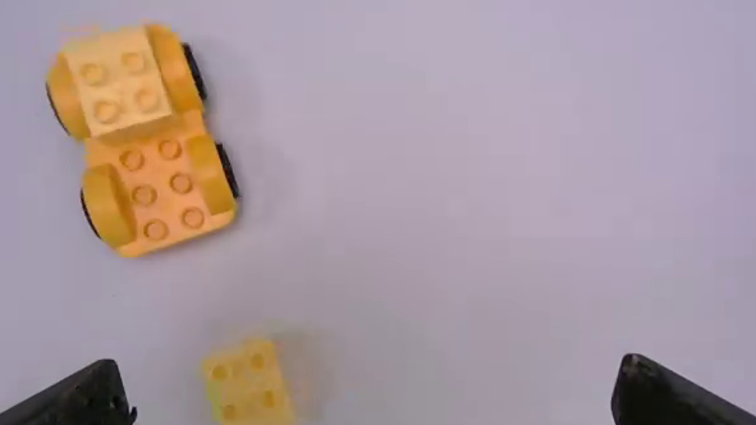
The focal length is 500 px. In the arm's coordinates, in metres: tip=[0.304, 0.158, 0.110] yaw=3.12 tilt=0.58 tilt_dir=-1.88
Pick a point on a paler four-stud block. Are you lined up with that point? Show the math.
Paler four-stud block: at (120, 82)
Where the gripper would land: (315, 307)
Offset right in the picture ~ -0.080 m
Offset up in the picture ~ 0.092 m
Picture right, in the arm's axes = (cos(yaw), sin(yaw)) = (cos(3.12), sin(3.12)) = (-1.000, 0.022)
Picture up, in the arm's axes = (-sin(yaw), cos(yaw)) = (-0.022, -1.000)
Move = offset right * picture right + offset up * picture up = -0.080 * (-1.000, 0.022) + 0.092 * (-0.022, -1.000) = (0.078, -0.094) m
New position = tip + move = (0.304, 0.158) + (0.078, -0.094) = (0.382, 0.064) m
Distance to move = sqrt(0.078**2 + (-0.094)**2) = 0.122 m
Lined up (within 0.02 m)? 0.122 >= 0.02, so no
